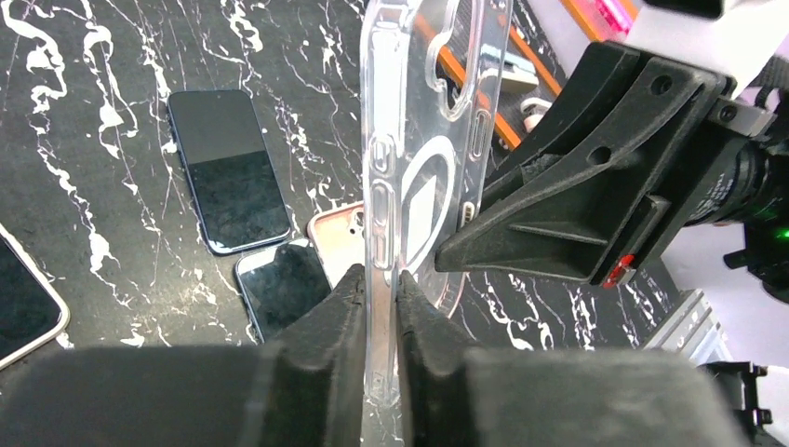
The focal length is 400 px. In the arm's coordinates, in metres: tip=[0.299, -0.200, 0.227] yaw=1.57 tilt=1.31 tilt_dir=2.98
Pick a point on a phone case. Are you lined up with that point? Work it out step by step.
Phone case: at (425, 135)
Where the gripper would land if lowered straight down: (250, 336)
Offset right in the picture ≈ -0.005 m (measured in the arm's xy plane; from this camera angle, the point appears right of the landing spot)
Offset up in the picture ≈ 0.037 m
Picture right, in the arm's axes = (cos(yaw), sin(yaw)) = (cos(1.57), sin(1.57)) = (0.001, 1.000)
Picture up, in the arm's axes = (-sin(yaw), cos(yaw)) = (-1.000, 0.001)
Move = offset right * picture right + offset up * picture up = -0.005 * (0.001, 1.000) + 0.037 * (-1.000, 0.001) = (-0.037, -0.005) m
Target = tip + move = (0.299, -0.200) + (-0.037, -0.005) = (0.262, -0.205) m
Distance to move = sqrt((-0.037)^2 + (-0.005)^2) = 0.037 m
Lined up (within 0.02 m)? 0.037 >= 0.02, so no
